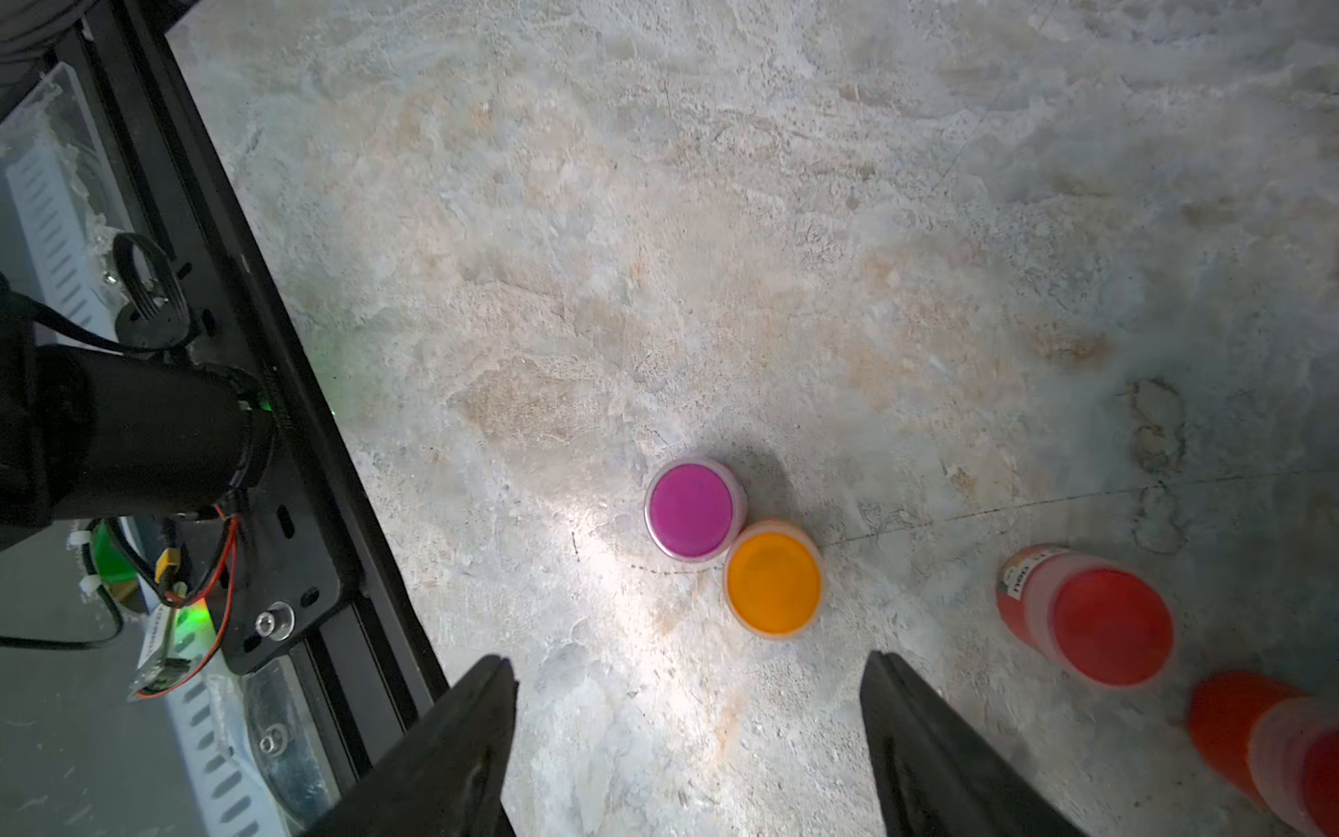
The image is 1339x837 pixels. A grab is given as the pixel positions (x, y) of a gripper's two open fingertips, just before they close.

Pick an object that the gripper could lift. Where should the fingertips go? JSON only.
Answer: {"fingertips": [[1025, 686], [1082, 519]]}

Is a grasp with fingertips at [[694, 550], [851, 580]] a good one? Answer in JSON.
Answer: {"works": false, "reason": "finger_hits_object"}

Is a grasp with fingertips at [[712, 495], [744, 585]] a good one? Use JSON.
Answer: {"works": false, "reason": "too_narrow"}

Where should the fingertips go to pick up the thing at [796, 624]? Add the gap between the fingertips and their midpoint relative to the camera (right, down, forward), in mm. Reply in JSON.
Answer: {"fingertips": [[694, 597], [779, 476]], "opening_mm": 54, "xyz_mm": [22, 43, 178]}

